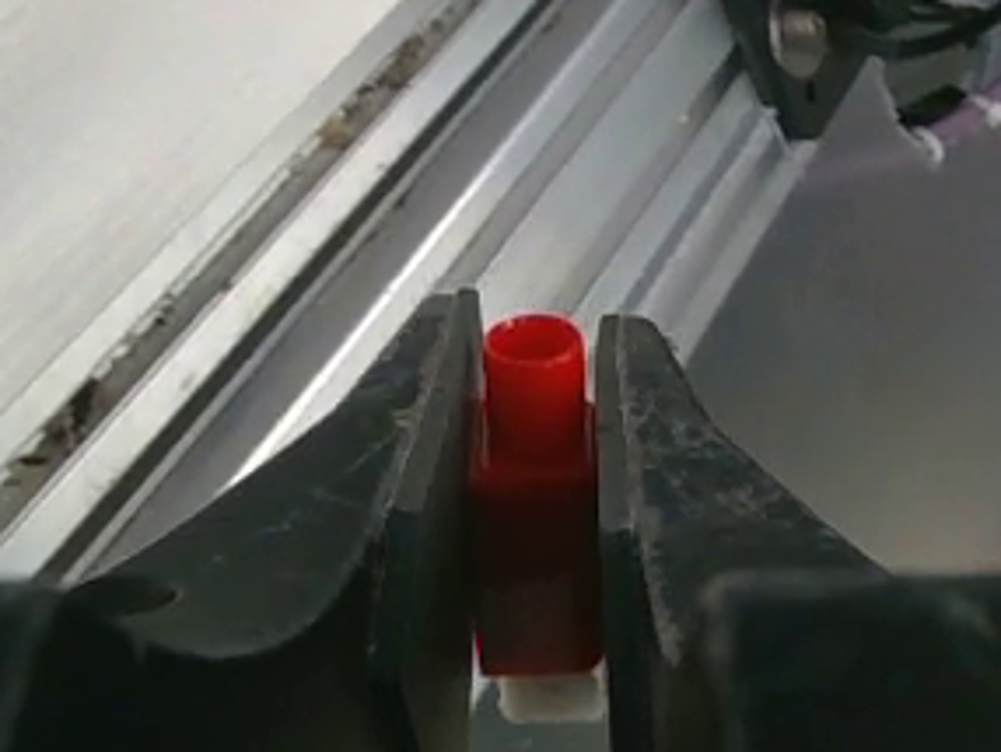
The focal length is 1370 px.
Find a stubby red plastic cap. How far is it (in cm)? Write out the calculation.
Location: (537, 603)
Edge pixels: (525, 316), (540, 672)
Apparent span = √((540 − 525)² + (672 − 316)²) = 356 px
Physical span ≈ 3.1 cm
Depth = focal length × physical span ÷ apparent span = 1370 × 3.1 ÷ 356 = 11.9 cm
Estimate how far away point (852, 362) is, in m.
0.437
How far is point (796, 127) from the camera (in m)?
0.385
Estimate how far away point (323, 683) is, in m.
0.061
